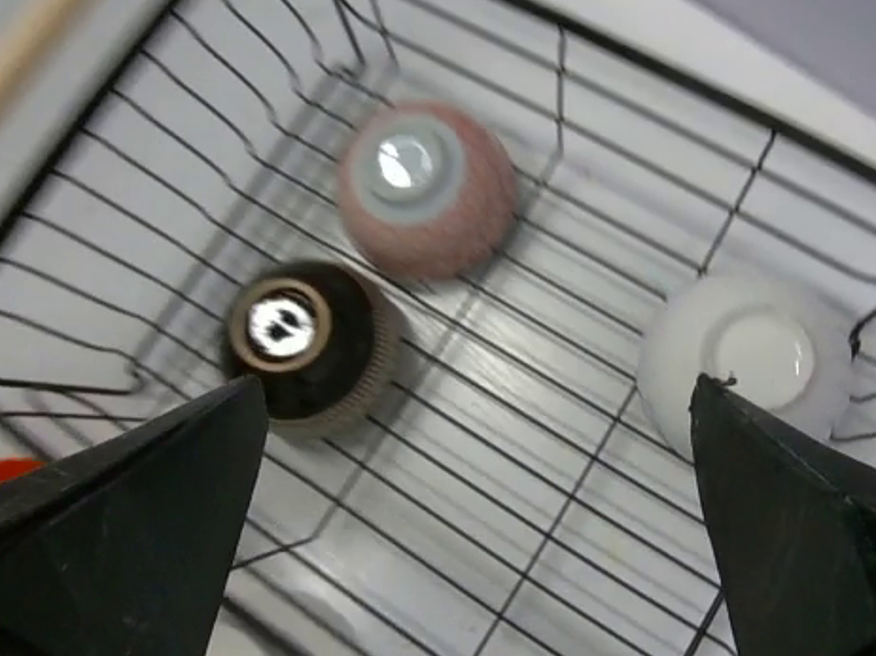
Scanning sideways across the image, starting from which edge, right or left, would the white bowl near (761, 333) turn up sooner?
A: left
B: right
B
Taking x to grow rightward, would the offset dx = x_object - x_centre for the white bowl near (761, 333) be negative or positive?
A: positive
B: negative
A
